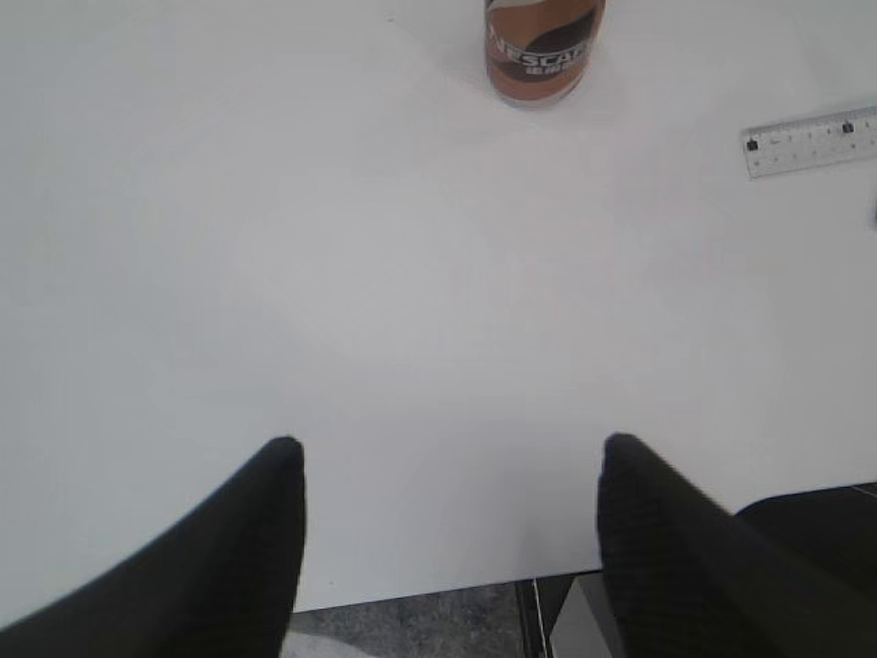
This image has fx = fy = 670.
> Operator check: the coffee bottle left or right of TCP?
right
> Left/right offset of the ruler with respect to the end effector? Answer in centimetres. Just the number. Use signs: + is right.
22.0
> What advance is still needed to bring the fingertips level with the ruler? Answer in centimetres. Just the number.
28.6
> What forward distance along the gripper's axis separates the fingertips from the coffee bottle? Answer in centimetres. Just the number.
23.7
